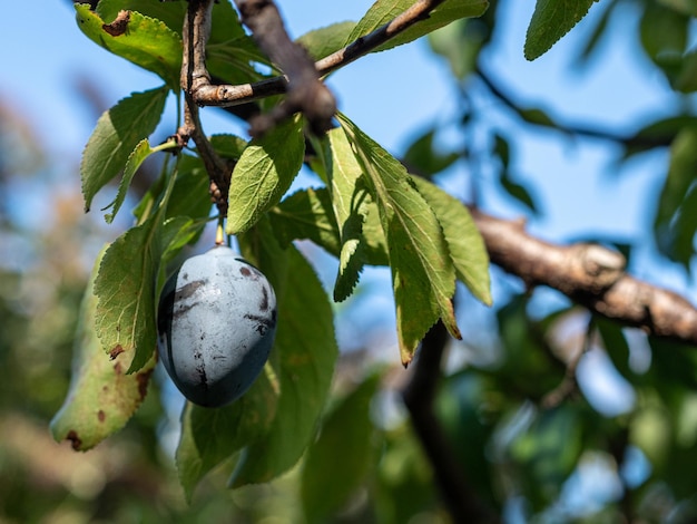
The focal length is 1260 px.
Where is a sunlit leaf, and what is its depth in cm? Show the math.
Position in the image: (409, 244)
Opposite edges: (342, 115), (453, 336)
Size in the image = sqrt((453 - 342)^2 + (336 - 115)^2) = 247 px
Actual size ≈ 6.2 cm
Distance = focal length * actual size / size in the image = 1260 * 6.2 / 247 = 31.6 cm
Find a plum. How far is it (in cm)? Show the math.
Position in the image: (216, 326)
Opposite edges: (207, 406), (224, 246)
Size in the image = sqrt((224 - 207)^2 + (406 - 246)^2) = 161 px
Actual size ≈ 4.1 cm
Distance = focal length * actual size / size in the image = 1260 * 4.1 / 161 = 32.1 cm
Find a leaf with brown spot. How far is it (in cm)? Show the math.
Position in the image: (97, 386)
Opposite edges: (92, 446), (104, 250)
Size in the image = sqrt((104 - 92)^2 + (446 - 250)^2) = 196 px
Actual size ≈ 5.7 cm
Distance = focal length * actual size / size in the image = 1260 * 5.7 / 196 = 36.6 cm
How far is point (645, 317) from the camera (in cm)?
46.6
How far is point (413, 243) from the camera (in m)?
0.32
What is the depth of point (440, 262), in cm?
31.5
